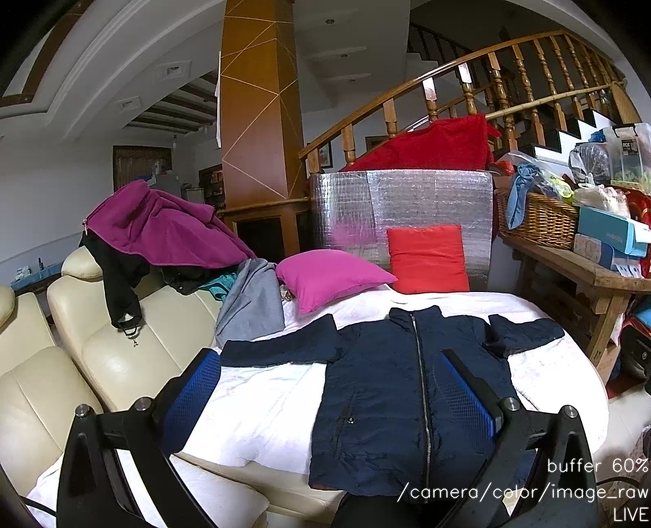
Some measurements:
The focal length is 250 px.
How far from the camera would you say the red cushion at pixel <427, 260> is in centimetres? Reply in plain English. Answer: The depth of the red cushion at pixel <427, 260> is 111.8 centimeters.
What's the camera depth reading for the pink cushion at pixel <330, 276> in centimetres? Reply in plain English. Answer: The distance between the lens and the pink cushion at pixel <330, 276> is 87.5 centimeters.
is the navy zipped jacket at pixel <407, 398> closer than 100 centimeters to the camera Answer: yes
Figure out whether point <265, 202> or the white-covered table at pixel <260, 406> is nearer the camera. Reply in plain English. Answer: Weighing the white-covered table at pixel <260, 406> against point <265, 202> for camera distance, the nearer is the white-covered table at pixel <260, 406>.
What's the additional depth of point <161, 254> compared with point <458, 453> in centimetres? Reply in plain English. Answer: The camera's distance to point <161, 254> is greater than its distance to point <458, 453> by 36.1 centimeters.
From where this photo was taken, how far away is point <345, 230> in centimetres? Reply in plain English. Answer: Seen from the camera, point <345, 230> lies at a depth of 132.5 centimeters.
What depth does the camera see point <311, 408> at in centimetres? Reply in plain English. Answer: Measured from the camera, point <311, 408> is 49.0 centimeters away.
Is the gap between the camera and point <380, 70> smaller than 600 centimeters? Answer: yes
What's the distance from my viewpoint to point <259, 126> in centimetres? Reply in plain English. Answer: The camera depth at point <259, 126> is 104.1 centimeters.
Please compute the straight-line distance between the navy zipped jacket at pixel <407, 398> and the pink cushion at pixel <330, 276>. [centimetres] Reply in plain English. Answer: The vector from the navy zipped jacket at pixel <407, 398> to the pink cushion at pixel <330, 276> has a length of 51.1 centimeters.
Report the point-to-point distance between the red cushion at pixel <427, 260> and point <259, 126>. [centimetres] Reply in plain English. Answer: Measured in 3D, the distance from the red cushion at pixel <427, 260> to point <259, 126> is 106.3 centimeters.
